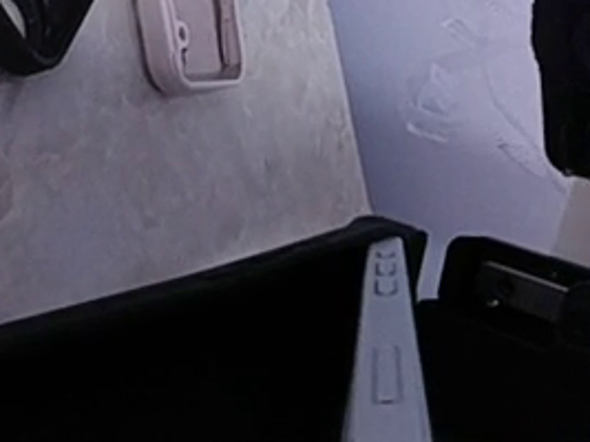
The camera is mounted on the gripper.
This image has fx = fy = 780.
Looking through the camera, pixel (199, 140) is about 0.323 m away.
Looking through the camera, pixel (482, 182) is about 0.607 m away.
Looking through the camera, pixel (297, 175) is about 0.424 m away.
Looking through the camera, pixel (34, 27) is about 0.220 m away.
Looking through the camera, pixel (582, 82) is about 0.156 m away.
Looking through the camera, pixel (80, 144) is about 0.244 m away.
